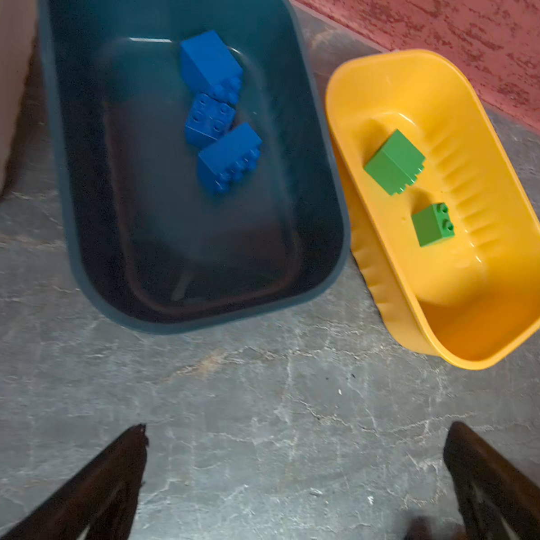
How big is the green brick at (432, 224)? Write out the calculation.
Physical size ≈ 3.2 cm
Endpoints: (427, 207), (438, 241)
Size in pixels = sqrt((438 - 427)^2 + (241 - 207)^2) = 36 px
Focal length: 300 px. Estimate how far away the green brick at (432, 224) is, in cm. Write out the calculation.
Depth = focal length * physical size / size in pixels = 300 * 3.2 / 36 = 26.7 cm
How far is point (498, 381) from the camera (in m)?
0.31
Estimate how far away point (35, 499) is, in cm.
18.0
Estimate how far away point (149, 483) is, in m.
0.20
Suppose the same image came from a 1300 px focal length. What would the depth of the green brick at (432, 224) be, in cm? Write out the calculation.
Depth = focal length * physical size / size in pixels = 1300 * 3.2 / 36 = 115.6 cm
